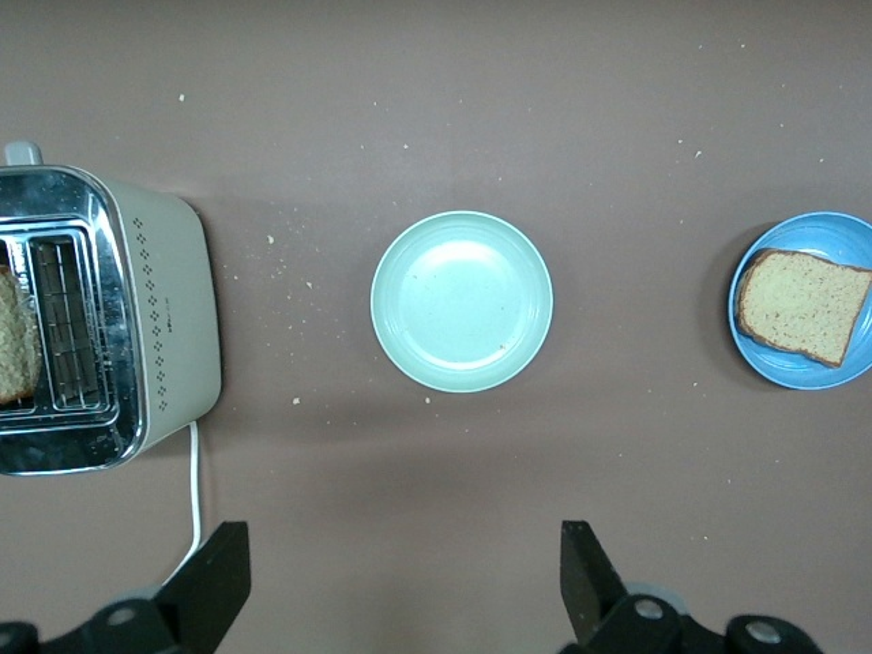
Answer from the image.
> fingertips to the toaster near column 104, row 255, full move in tool frame pls
The displacement from the fingertips to the toaster in the end-effector frame is 25.3 cm to the left, 10.1 cm up and 25.3 cm forward.
